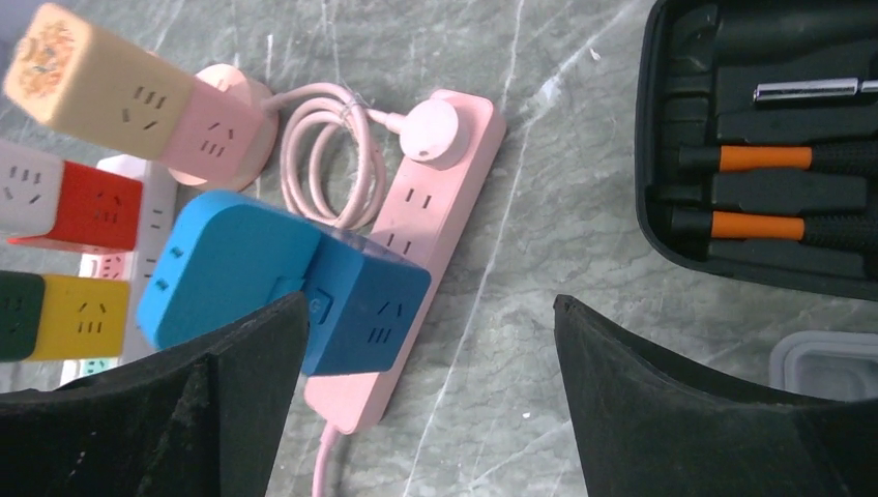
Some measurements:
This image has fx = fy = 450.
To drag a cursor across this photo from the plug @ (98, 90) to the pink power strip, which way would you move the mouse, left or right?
right
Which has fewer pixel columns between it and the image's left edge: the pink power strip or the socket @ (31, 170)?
the socket
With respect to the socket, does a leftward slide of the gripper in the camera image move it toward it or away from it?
toward it
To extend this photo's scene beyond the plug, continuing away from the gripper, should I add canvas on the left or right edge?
left
